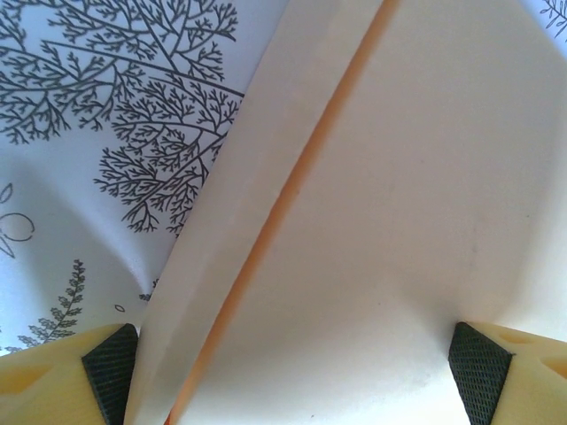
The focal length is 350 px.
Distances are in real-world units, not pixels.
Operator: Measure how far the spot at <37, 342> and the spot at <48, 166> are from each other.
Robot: 2.0 inches.
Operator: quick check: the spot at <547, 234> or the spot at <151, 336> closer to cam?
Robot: The spot at <151, 336>.
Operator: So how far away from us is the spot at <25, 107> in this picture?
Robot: 2.9 inches.
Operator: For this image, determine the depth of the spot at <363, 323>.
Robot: 3.9 inches.
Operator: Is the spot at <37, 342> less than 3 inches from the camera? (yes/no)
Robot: No.
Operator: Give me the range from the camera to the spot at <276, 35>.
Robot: 3.3 inches.
